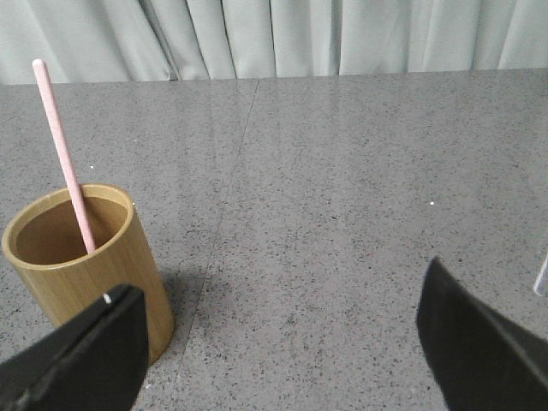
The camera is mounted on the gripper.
1. depth from camera for the surface at (42, 395)
Use inches. No need to be exact. Reply in plain English.
Estimated at 3 in.
2. distance camera the surface at (230, 237)
Use inches. No need to be exact. Reply in plain English.
It's roughly 17 in from the lens.
3. Looking at this photo, what's the depth of the surface at (288, 64)? Use inches. No need to be exact. Reply in plain English.
Around 29 in.
4. Tell me how far it is between the surface at (437, 253) and the surface at (288, 64). Use inches. No need to be exact. Reply in plain English.
Estimated: 18 in.
5. What is the range offset of the surface at (311, 146) behind the surface at (82, 268)? Use inches. No need to be exact. Reply in plain English.
12 in farther.
6. Is the camera more than 38 in away from the surface at (437, 253)?
No.
7. Where along the depth axis is the surface at (87, 274), counting from the camera? Use inches. No need to be exact. Reply in plain English.
Depth: 10 in.
8. Can you estimate how far the surface at (87, 274) is from the surface at (311, 146)? Use inches. No need to be exact. Reply in plain English.
Approximately 14 in.
